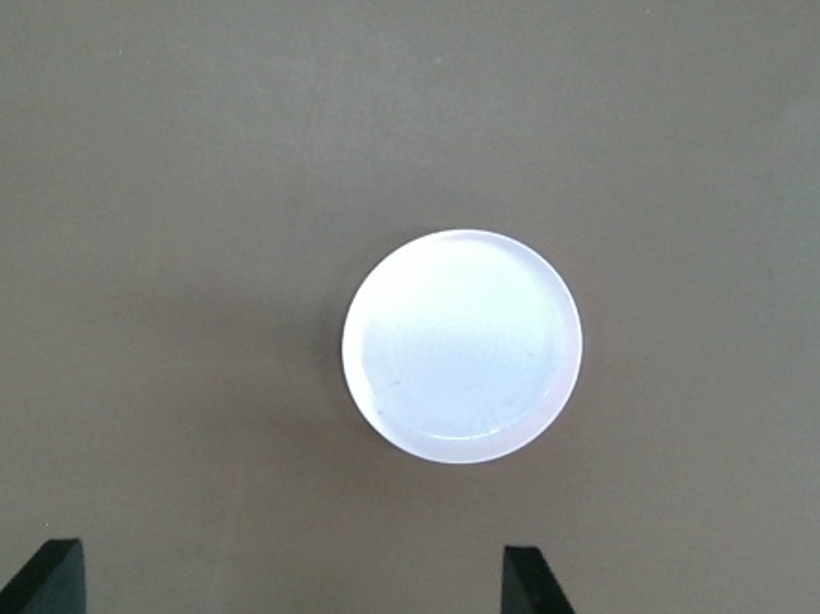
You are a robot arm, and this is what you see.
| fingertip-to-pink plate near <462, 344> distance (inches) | 16 |
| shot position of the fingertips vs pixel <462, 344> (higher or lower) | lower |
